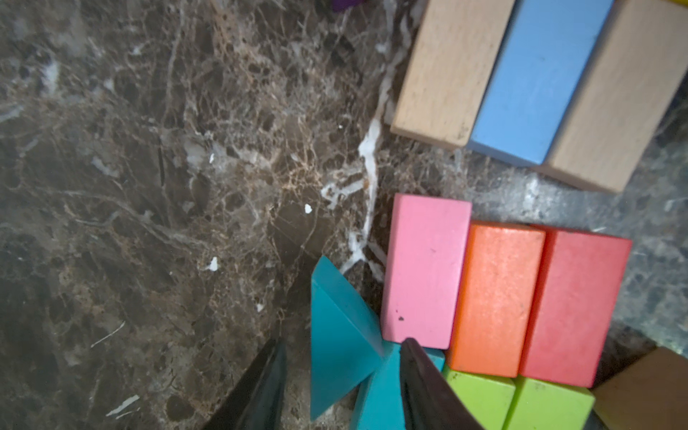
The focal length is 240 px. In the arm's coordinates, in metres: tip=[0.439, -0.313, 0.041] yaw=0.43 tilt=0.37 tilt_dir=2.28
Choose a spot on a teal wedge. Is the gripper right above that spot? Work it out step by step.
Teal wedge: at (342, 316)
Where the gripper would land: (341, 350)
Error right in the picture ≈ 0.001 m
Error up in the picture ≈ 0.016 m
Picture right, in the arm's axes = (cos(yaw), sin(yaw)) = (cos(0.43), sin(0.43)) = (0.909, 0.417)
Picture up, in the arm's axes = (-sin(yaw), cos(yaw)) = (-0.417, 0.909)
Move = error right × picture right + error up × picture up = 0.001 × (0.909, 0.417) + 0.016 × (-0.417, 0.909) = (-0.006, 0.015) m
Goal = tip + move = (0.439, -0.313) + (-0.006, 0.015) = (0.433, -0.298) m
Length of the move = √((-0.006)² + 0.015²) = 0.016 m
Lined up (within 0.02 m)? 0.016 < 0.02, so yes
